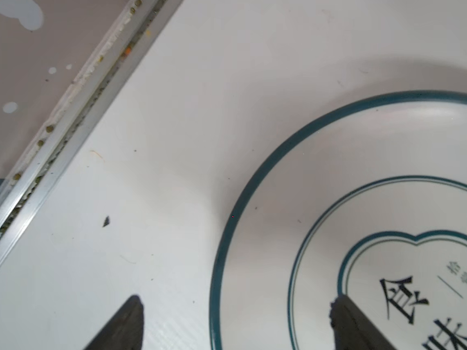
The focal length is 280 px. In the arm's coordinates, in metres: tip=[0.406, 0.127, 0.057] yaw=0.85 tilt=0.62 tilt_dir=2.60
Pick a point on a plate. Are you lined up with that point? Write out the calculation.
Plate: pixel (429, 204)
Spot straight below the gripper: (242, 279)
Offset right in the image ≈ 0.087 m
Offset up in the image ≈ 0.031 m
Image right, in the arm's axes = (cos(yaw), sin(yaw)) = (cos(0.85), sin(0.85)) = (0.660, 0.751)
Image up, in the arm's axes = (-sin(yaw), cos(yaw)) = (-0.751, 0.660)
Move = offset right · image right + offset up · image up = 0.087 · (0.660, 0.751) + 0.031 · (-0.751, 0.660) = (0.034, 0.086) m
New position = tip + move = (0.406, 0.127) + (0.034, 0.086) = (0.440, 0.213) m
Length of the move = √(0.034² + 0.086²) = 0.092 m
Lined up (within 0.02 m)? 0.092 ≥ 0.02, so no
